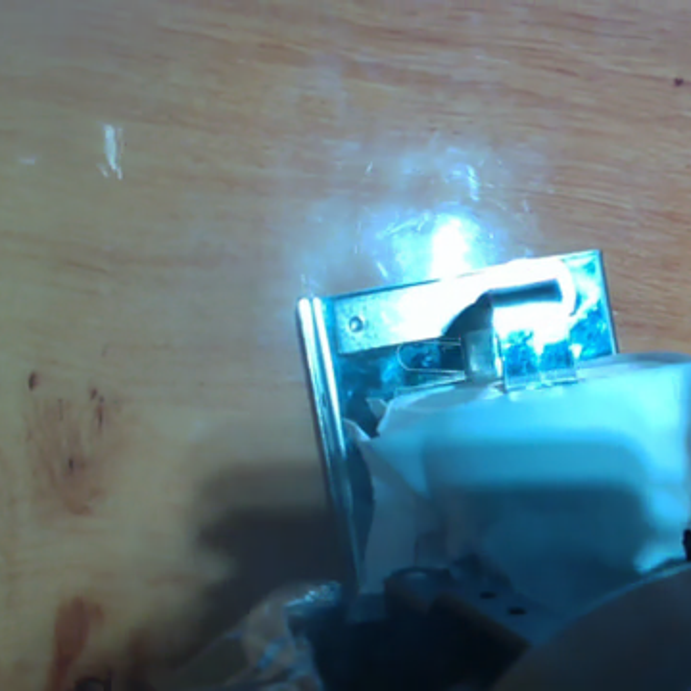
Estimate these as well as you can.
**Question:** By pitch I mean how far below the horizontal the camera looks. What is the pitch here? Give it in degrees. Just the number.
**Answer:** 88

